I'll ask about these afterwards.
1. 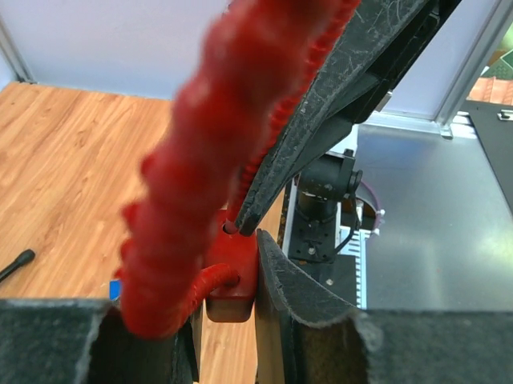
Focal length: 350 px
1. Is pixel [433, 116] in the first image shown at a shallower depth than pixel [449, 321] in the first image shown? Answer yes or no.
No.
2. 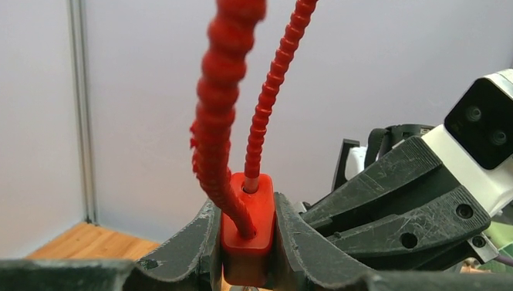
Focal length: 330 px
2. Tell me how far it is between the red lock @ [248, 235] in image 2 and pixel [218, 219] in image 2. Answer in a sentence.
The distance is about 0.011 m.
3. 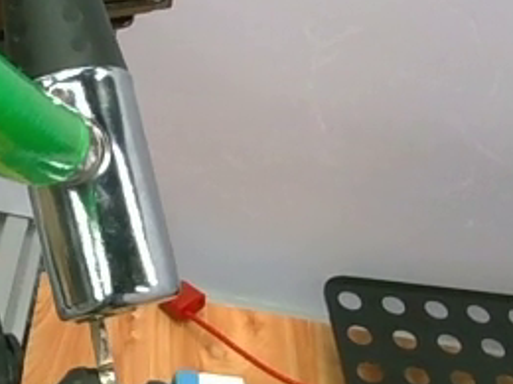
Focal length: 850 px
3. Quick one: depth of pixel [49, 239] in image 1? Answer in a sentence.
Its depth is about 0.544 m.
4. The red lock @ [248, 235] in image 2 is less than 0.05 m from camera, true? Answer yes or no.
No.
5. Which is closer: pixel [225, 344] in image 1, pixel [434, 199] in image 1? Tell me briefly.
Pixel [225, 344] in image 1, by the look of it.
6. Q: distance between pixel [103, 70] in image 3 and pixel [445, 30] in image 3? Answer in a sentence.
My estimate is 0.649 m.
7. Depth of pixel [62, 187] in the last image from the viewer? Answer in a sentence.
The camera is 0.121 m from pixel [62, 187] in the last image.
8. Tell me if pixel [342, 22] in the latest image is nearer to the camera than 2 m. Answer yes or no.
Yes.
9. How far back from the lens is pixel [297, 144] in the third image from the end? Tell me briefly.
0.095 m, roughly.
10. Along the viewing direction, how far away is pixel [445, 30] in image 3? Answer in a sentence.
That's 0.745 m.
